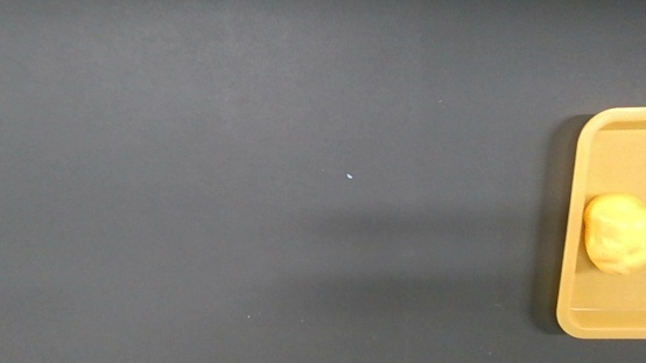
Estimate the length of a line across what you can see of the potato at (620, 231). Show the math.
True span ≈ 8.6 cm
Endpoints: (620, 194), (620, 273)
Span in the image = 273 - 194 = 79 px
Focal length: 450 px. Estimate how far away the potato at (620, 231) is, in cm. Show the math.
Depth = focal length × true span / span in the image = 450 × 8.6 / 79 = 49.0 cm
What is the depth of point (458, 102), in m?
0.500
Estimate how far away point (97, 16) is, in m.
0.495
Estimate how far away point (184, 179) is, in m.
0.534
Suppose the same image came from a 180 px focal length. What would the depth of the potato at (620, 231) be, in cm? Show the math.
Depth = focal length × true span / span in the image = 180 × 8.6 / 79 = 19.6 cm
